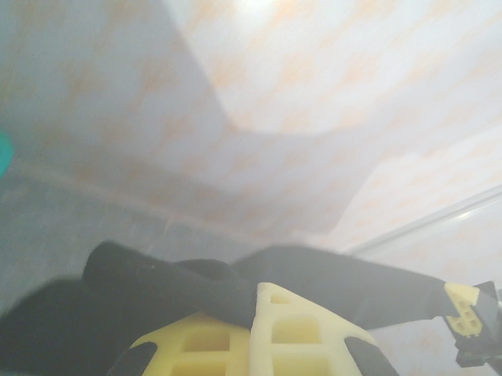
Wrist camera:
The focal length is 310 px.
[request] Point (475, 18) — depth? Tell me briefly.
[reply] 37.9 centimeters from the camera.
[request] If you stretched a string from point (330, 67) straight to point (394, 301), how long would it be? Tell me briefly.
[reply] Straight line: 32.6 centimeters.
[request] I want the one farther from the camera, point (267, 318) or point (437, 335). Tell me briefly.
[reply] Looks like point (437, 335).
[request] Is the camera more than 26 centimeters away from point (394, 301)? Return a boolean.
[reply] true
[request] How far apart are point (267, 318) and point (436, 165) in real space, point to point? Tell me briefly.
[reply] 68.1 centimeters or so.
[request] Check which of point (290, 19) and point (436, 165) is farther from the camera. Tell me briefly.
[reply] The more distant is point (436, 165).
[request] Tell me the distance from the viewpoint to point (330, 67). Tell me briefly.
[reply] I'd say 41.8 centimeters.
